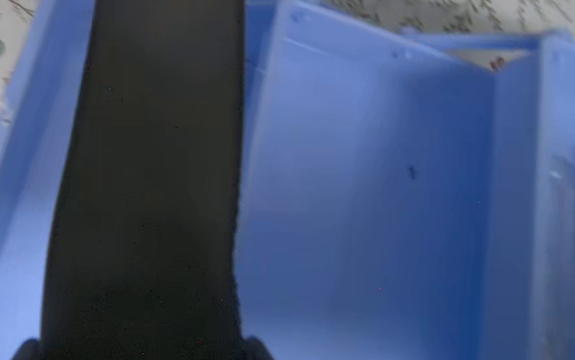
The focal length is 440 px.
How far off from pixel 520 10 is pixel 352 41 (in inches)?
8.86

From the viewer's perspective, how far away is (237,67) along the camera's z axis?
0.286 ft

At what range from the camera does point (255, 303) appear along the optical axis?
189 millimetres

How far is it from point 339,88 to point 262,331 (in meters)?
0.103

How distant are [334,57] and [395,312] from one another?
0.104m

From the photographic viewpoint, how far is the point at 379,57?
213mm

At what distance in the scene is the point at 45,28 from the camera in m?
0.161

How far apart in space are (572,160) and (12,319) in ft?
0.829

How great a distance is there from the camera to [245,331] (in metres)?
0.186

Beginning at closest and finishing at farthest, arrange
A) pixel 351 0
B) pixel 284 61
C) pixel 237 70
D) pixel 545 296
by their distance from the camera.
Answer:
pixel 237 70, pixel 545 296, pixel 284 61, pixel 351 0

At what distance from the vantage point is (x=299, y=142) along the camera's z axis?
7.99 inches

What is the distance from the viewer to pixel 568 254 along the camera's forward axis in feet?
0.650

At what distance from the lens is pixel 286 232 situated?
19.7 cm

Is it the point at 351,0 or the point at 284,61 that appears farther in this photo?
the point at 351,0

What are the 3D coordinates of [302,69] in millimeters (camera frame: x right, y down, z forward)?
(6, -47, 207)

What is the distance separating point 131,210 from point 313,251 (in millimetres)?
132

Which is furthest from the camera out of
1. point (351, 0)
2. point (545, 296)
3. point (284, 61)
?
point (351, 0)

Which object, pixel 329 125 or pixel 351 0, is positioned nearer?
pixel 329 125

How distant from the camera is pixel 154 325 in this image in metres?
0.076

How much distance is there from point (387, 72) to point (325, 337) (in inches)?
4.36

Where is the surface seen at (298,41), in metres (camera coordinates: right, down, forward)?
(0.004, -0.059, 0.206)

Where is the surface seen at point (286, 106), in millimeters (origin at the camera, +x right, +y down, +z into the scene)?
(-2, -30, 202)

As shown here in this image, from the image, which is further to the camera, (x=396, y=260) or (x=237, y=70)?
(x=396, y=260)
